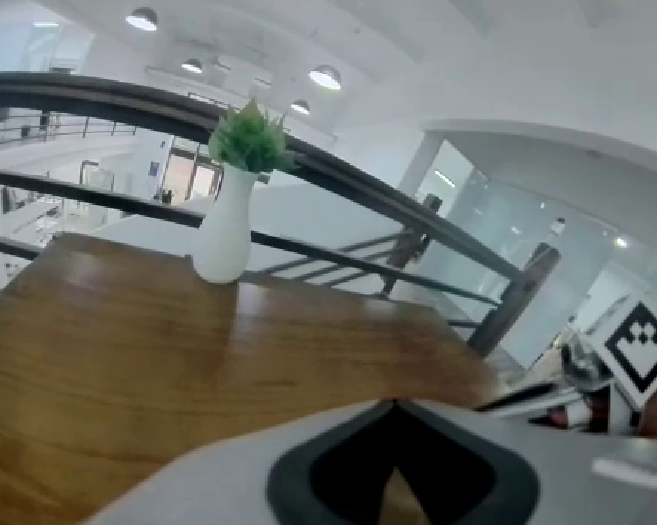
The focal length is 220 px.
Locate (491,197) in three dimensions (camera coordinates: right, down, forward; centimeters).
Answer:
(294.9, -131.1, 342.6)

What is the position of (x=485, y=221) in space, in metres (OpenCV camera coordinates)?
(2.829, -0.837, 3.463)

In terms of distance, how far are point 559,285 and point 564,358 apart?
349.2cm

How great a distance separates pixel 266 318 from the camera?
0.38m

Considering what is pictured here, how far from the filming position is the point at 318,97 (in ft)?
19.19

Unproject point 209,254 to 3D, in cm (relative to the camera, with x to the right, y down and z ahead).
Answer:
(-20.5, -1.7, 38.6)

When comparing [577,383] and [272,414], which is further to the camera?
[272,414]

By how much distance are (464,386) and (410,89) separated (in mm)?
4312

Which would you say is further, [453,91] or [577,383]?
[453,91]

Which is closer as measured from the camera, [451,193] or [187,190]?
[451,193]

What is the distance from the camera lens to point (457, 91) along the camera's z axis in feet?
6.90

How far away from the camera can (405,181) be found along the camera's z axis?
324.0cm

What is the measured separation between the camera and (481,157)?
3256 mm

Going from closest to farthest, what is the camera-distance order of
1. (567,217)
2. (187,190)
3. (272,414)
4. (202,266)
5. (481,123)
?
1. (272,414)
2. (202,266)
3. (481,123)
4. (567,217)
5. (187,190)

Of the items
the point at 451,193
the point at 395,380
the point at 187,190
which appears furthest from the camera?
the point at 187,190

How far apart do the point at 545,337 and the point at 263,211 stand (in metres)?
3.83

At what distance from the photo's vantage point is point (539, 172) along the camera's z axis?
8.320 ft

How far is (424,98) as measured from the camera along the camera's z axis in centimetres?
268.2

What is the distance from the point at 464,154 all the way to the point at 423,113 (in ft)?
4.07

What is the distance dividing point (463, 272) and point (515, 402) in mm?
4211

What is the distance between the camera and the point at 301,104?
5.49 m

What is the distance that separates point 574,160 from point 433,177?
2.42 meters

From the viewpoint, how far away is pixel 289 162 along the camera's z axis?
1.257 feet
